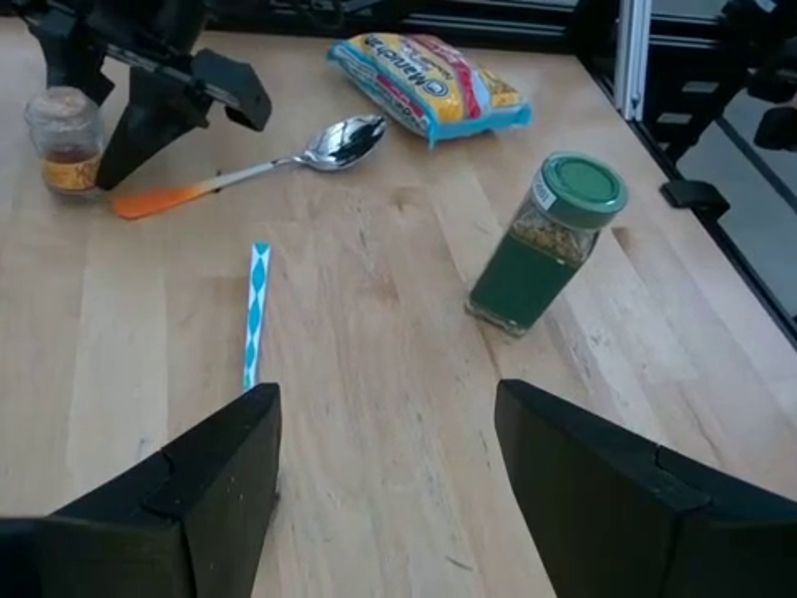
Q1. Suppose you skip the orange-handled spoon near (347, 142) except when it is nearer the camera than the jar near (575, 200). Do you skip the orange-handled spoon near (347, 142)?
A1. yes

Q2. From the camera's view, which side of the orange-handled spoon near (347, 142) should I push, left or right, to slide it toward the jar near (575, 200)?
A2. left

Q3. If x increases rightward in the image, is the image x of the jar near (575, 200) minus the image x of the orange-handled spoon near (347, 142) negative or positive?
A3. positive

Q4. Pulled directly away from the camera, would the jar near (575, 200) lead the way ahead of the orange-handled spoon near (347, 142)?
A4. no

